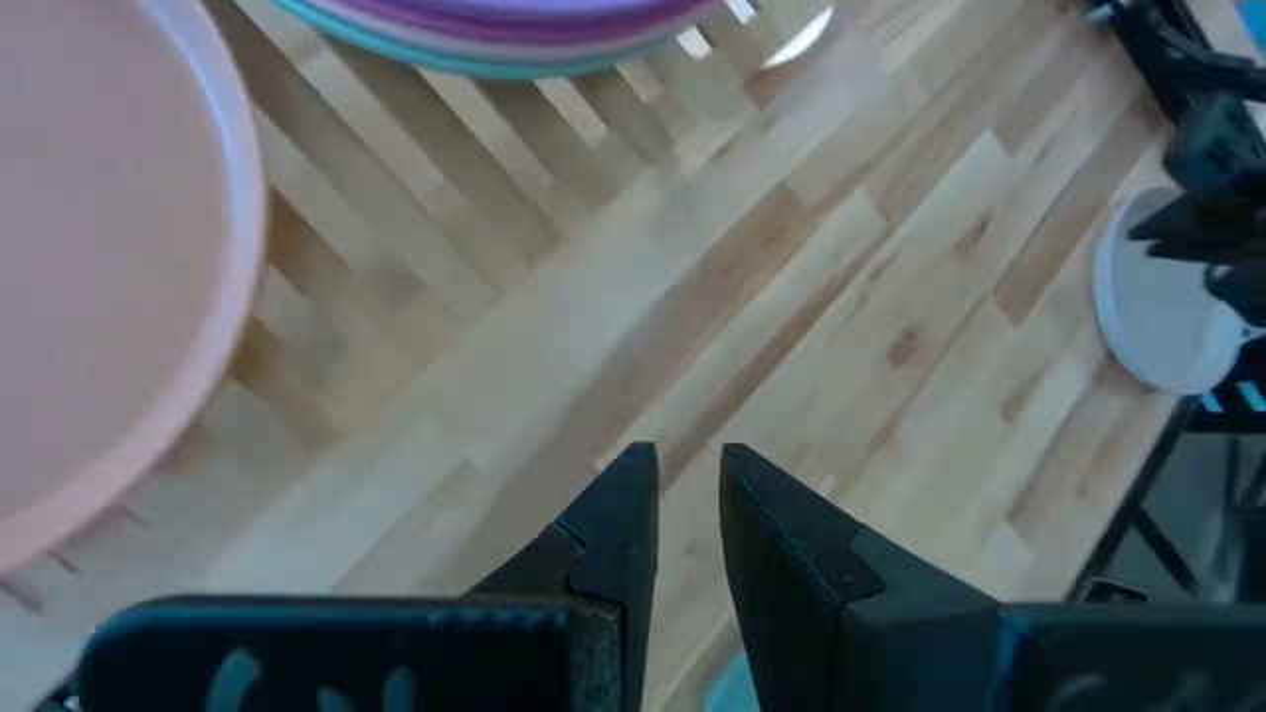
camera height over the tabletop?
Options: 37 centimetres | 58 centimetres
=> 37 centimetres
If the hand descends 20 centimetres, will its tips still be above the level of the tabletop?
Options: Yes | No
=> Yes
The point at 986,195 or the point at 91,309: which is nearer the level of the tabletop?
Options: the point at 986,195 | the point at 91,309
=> the point at 986,195
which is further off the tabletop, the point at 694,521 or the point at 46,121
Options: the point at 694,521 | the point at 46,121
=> the point at 46,121
